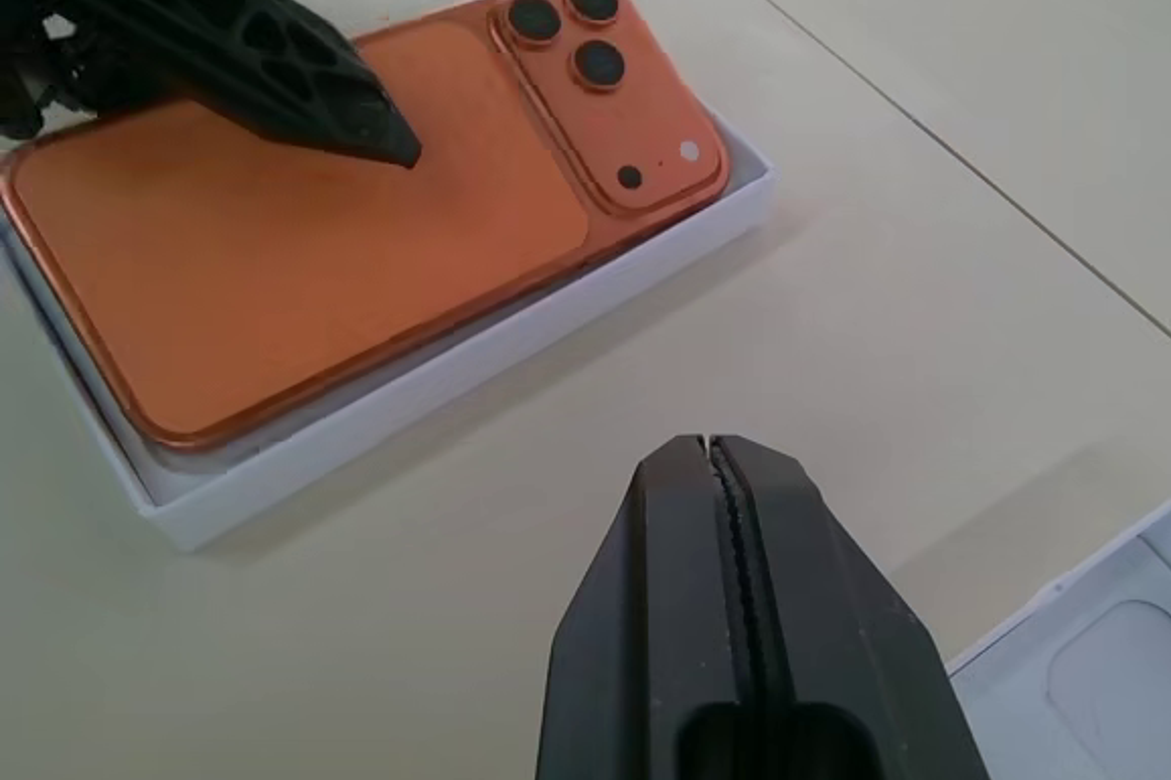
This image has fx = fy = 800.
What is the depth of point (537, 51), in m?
0.210
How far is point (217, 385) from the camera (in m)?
0.163
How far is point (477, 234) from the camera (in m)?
0.191
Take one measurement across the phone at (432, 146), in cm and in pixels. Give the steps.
Physical span ≈ 15.9 cm
Opposite edges: (71, 321), (653, 40)
Span in the image = sqrt((653 - 71)^2 + (321 - 40)^2) = 646 px
